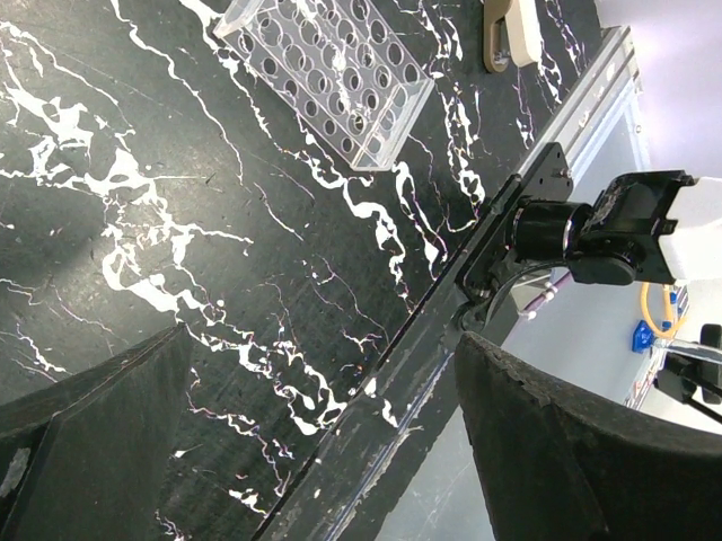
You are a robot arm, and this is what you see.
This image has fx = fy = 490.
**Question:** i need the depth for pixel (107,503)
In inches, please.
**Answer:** 3.5

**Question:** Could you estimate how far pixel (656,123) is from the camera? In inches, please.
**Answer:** 25.9

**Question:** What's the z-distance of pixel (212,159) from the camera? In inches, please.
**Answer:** 11.1

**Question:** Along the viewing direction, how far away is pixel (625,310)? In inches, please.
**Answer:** 29.3

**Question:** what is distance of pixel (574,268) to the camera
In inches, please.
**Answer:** 17.1

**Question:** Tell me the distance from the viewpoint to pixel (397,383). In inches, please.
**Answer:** 16.8

